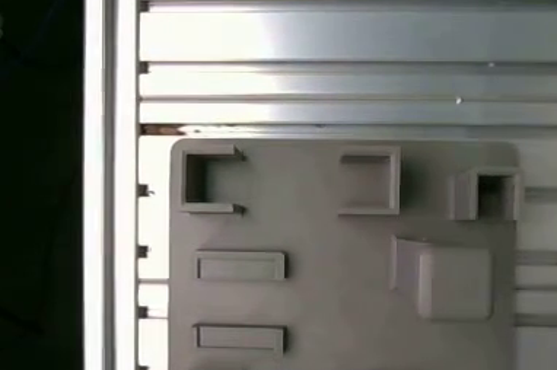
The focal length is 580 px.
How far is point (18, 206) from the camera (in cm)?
123.7
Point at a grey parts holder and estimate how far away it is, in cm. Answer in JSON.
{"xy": [286, 286], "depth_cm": 36.6}
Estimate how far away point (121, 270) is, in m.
0.380
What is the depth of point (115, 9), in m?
0.378
